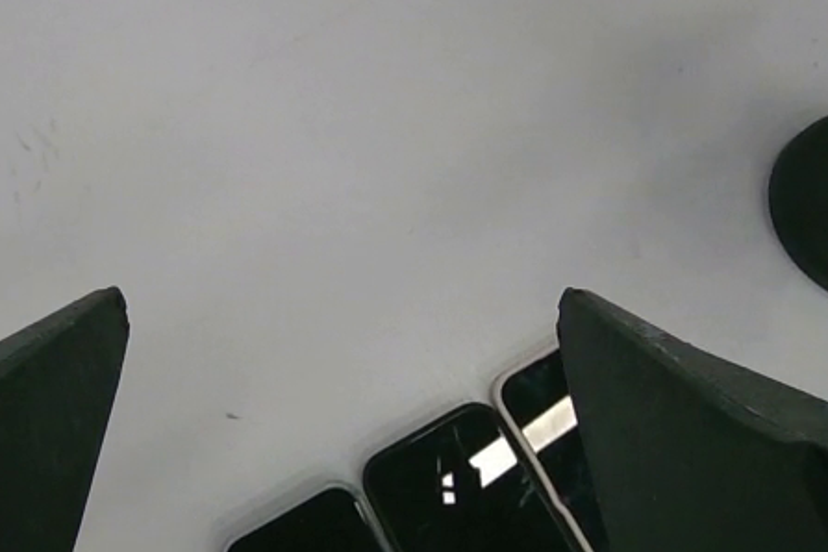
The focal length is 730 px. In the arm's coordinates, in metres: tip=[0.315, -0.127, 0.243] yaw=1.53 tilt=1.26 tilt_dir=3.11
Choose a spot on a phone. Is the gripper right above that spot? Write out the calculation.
Phone: at (482, 549)
Where the gripper would land: (372, 423)
Error right in the image ~ 0.050 m
Error up in the image ~ -0.058 m
Image right, in the arm's axes = (cos(yaw), sin(yaw)) = (cos(1.53), sin(1.53)) = (0.041, 0.999)
Image up, in the arm's axes = (-sin(yaw), cos(yaw)) = (-0.999, 0.041)
Move = error right * image right + error up * image up = 0.050 * (0.041, 0.999) + (-0.058) * (-0.999, 0.041) = (0.060, 0.048) m
Target = tip + move = (0.315, -0.127) + (0.060, 0.048) = (0.375, -0.079) m
Length of the move = sqrt(0.060**2 + 0.048**2) = 0.077 m
Lined up (within 0.02 m)? 0.077 >= 0.02, so no
